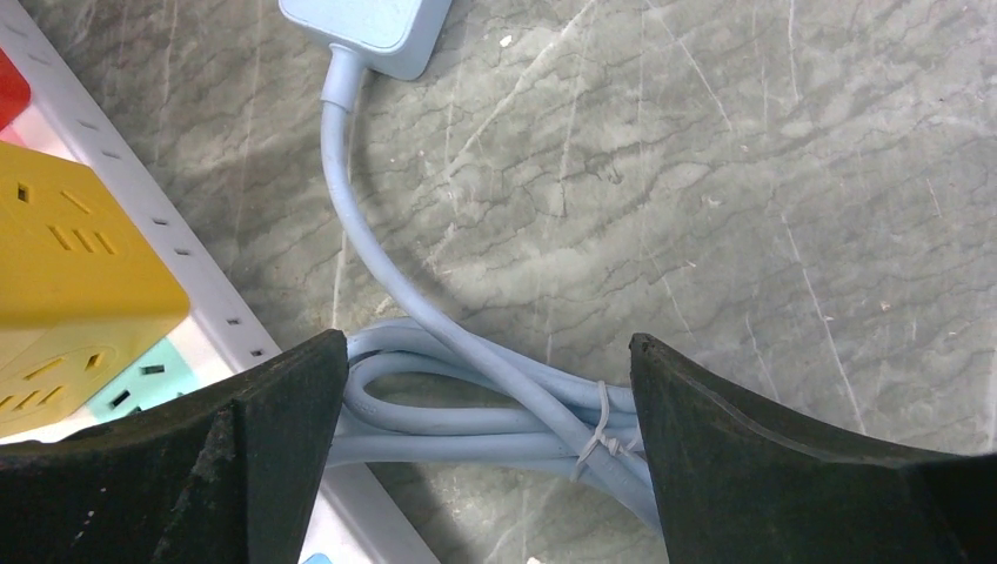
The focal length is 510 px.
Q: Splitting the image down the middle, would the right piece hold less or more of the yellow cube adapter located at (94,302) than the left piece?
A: less
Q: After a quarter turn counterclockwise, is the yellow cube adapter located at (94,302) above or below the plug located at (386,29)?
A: below
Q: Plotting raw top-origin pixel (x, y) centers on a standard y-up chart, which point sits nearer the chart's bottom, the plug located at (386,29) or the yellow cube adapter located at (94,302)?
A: the plug
